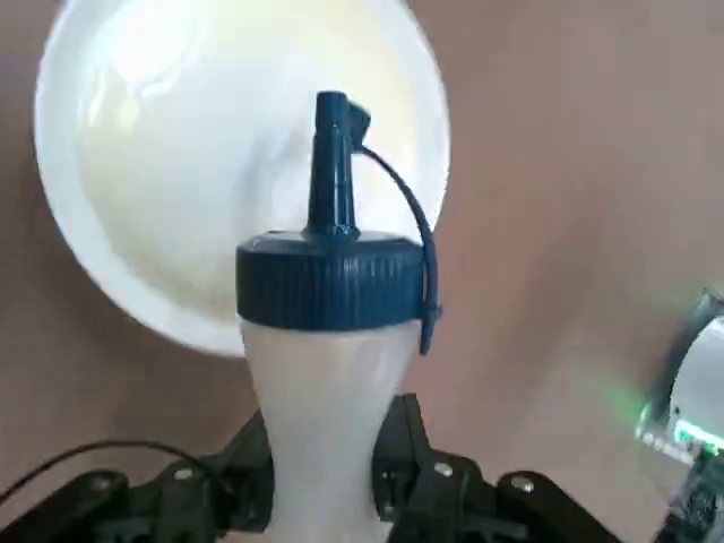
Prompt: need distance the spot at pixel (511, 163) to the white IKEA plate at pixel (157, 170)
Response: 22.1cm

Prompt: What's the depth of the white IKEA plate at pixel (157, 170) in this frame?
Response: 18.0cm

Prompt: Between the spot at pixel (273, 189) and the spot at pixel (135, 43), which is nearer the lens?
Response: the spot at pixel (135, 43)

Prompt: Measure the straight-line distance from the spot at pixel (619, 112) to the spot at pixel (248, 225).
Response: 30.9cm

Prompt: How far into the scene is the spot at pixel (51, 404), counting from the camera?
Response: 18.9cm

